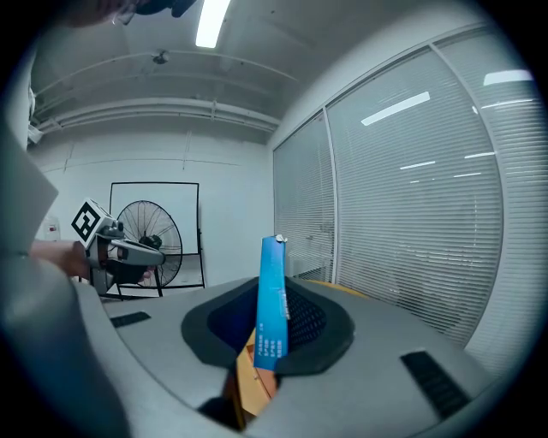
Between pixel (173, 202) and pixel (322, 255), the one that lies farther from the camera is pixel (173, 202).
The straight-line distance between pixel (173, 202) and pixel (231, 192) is 0.9 m.
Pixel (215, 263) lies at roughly 1.9 m from the camera.
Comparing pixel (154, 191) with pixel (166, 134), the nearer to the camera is pixel (154, 191).
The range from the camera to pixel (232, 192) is 2.0 m.
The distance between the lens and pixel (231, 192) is 2.0 m.
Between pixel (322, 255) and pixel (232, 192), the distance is 1.6 m.
